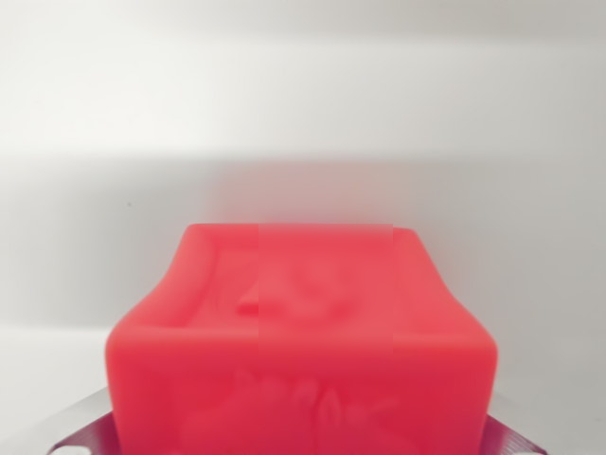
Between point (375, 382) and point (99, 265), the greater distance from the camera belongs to point (99, 265).
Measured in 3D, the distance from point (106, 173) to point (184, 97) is 2.7 cm.
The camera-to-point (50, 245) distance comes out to 12.4 cm.
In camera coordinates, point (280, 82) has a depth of 11.3 cm.
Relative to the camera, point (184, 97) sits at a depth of 11.4 cm.
